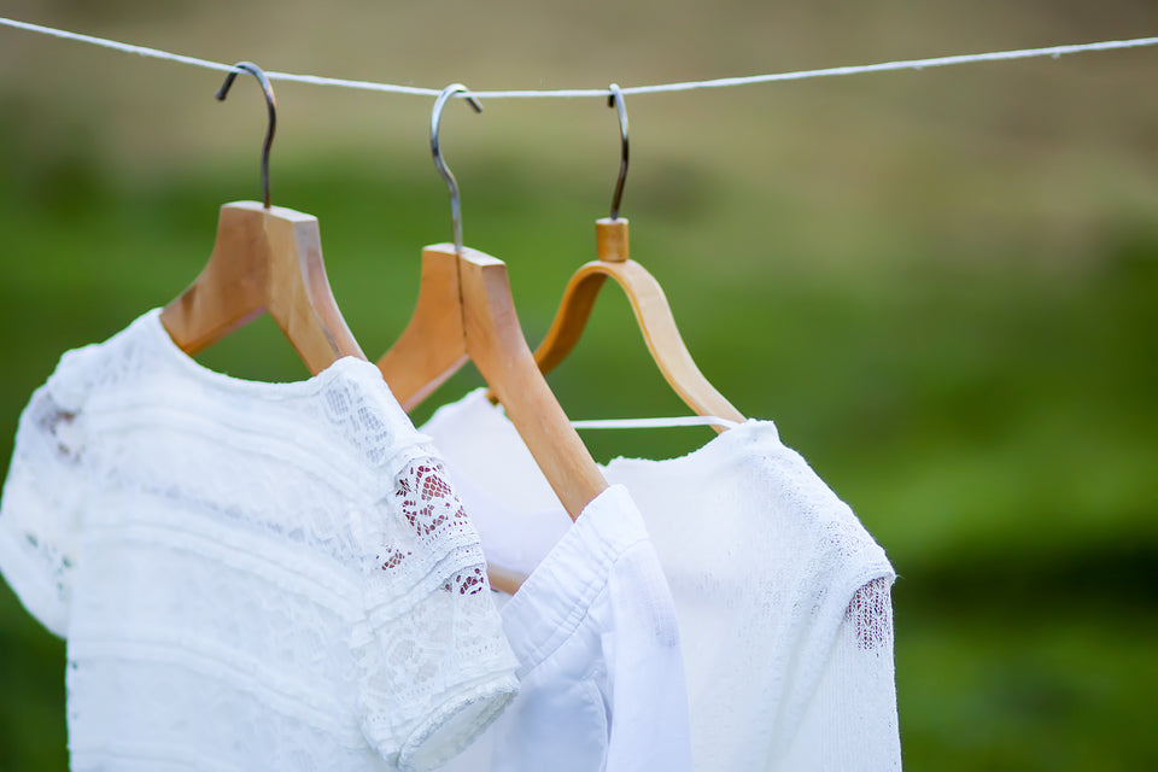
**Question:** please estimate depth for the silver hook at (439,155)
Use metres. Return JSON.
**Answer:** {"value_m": 0.701}

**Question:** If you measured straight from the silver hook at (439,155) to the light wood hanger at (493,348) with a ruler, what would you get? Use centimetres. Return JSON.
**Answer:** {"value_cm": 9.5}

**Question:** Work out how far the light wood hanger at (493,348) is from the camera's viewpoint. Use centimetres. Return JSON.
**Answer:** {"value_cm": 72.9}

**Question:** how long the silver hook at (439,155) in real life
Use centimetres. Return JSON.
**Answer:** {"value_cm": 8.0}

